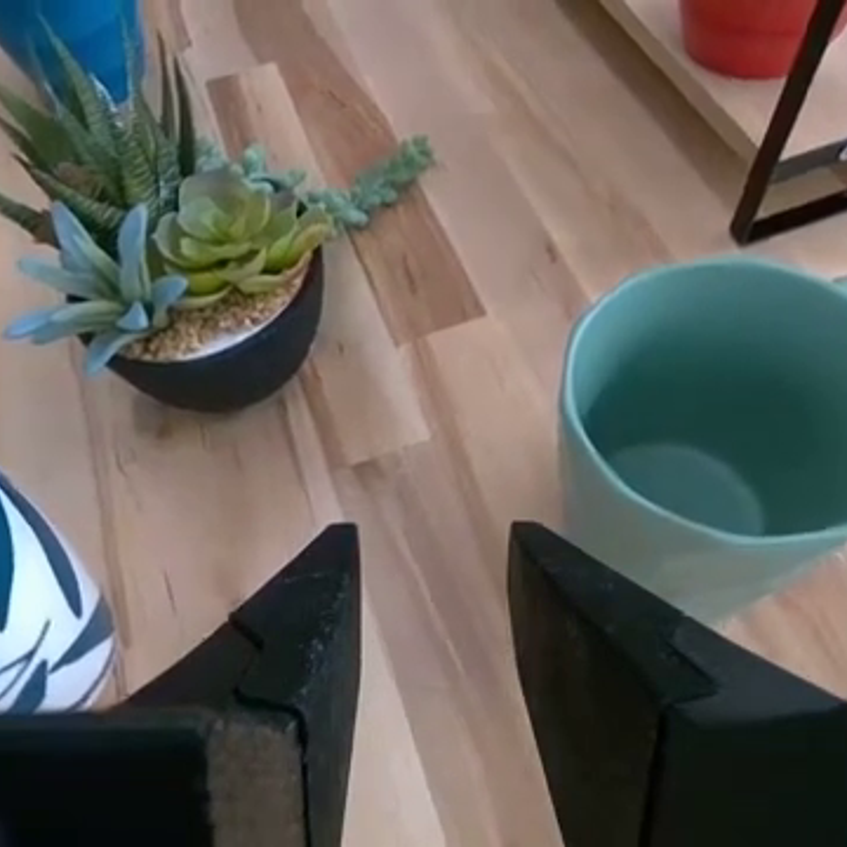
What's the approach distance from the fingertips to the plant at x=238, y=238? approximately 18.3 cm
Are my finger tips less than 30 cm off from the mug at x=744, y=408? yes
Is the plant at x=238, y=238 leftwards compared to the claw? yes
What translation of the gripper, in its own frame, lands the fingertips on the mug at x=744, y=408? right 11.3 cm, then down 2.7 cm, then forward 14.2 cm
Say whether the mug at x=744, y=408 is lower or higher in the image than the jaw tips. higher
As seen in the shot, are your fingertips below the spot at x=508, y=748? no
